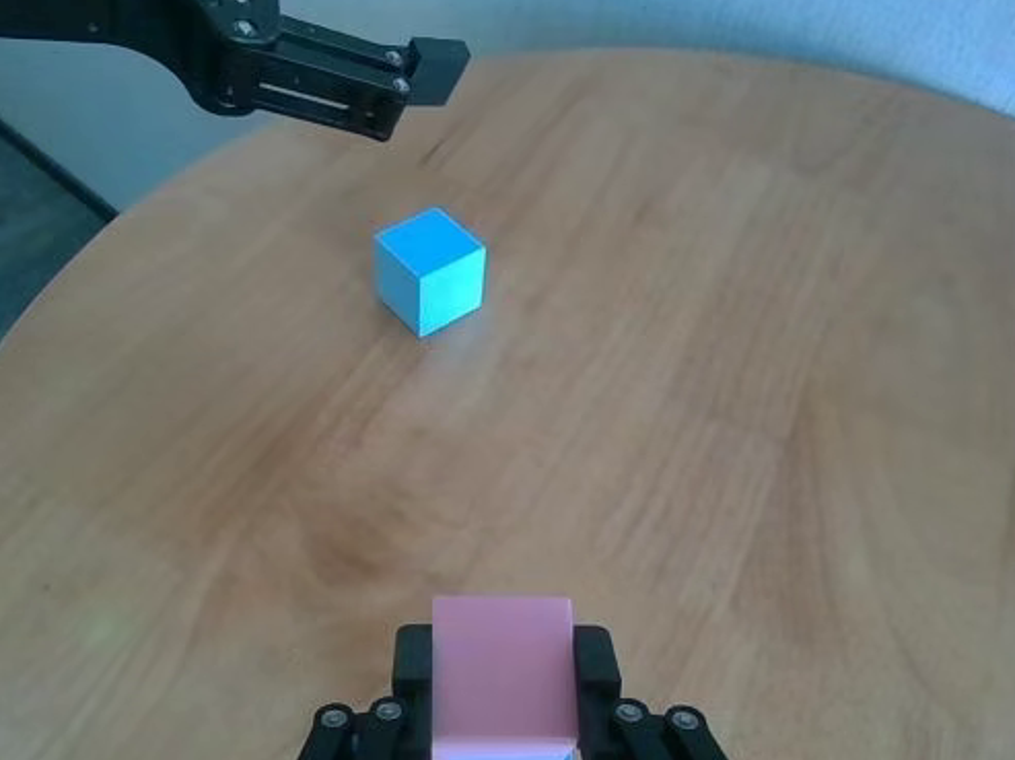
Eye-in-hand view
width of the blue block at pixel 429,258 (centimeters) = 5
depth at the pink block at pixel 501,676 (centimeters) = 17
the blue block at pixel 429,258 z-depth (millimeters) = 296
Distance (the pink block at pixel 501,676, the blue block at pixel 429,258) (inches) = 7
